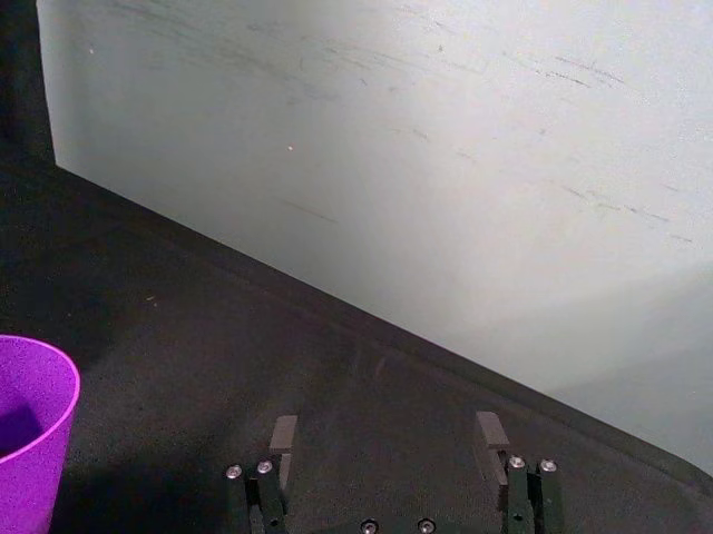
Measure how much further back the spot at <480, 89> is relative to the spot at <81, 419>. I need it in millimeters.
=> 342 mm
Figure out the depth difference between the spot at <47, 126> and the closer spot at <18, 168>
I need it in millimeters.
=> 295 mm
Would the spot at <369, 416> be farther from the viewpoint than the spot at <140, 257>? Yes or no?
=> No
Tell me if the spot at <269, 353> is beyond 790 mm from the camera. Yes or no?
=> No
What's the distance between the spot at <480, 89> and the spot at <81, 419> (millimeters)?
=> 588 mm
